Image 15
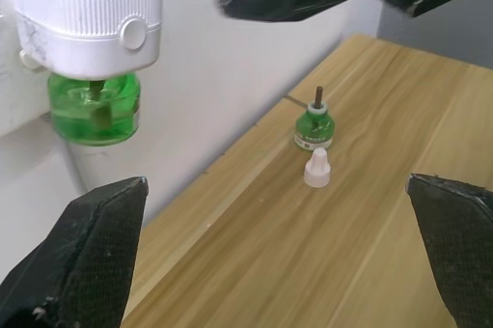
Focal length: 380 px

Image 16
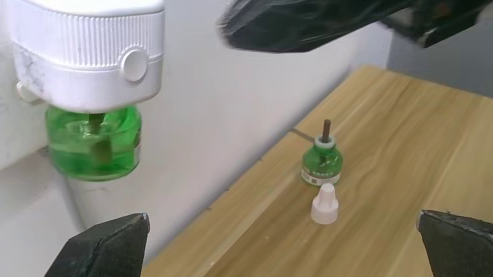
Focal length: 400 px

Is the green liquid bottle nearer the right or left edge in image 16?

left

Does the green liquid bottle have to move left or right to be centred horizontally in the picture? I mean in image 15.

right

